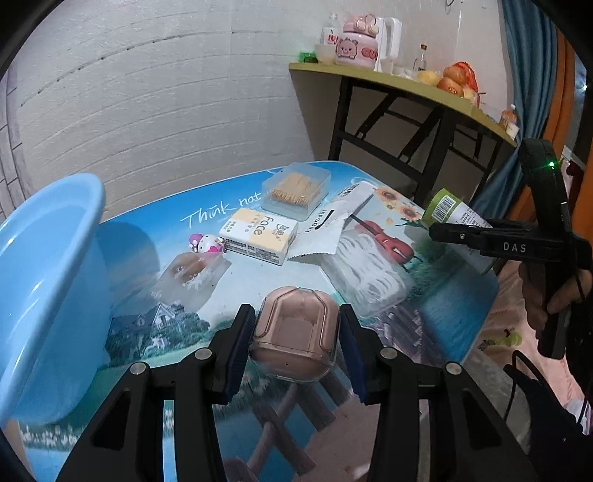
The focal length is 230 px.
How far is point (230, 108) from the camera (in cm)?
58.8
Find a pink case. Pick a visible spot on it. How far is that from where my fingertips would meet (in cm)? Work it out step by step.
Where the fingertips would meet: pixel (295, 310), depth ≈ 13.1 cm
Pink case: pixel (295, 337), depth ≈ 9.3 cm
Ahead = object depth - fingertip depth = 9.3 - 13.1 = -3.8 cm
Right of the fingertips ≈ 0.0 cm
Down from the fingertips ≈ 0.2 cm
Total distance = √(ahead² + right² + down²) = √((-3.8)² + 0.0² + 0.2²) = 3.8 cm
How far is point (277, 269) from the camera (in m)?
0.201
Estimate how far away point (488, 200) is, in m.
0.907
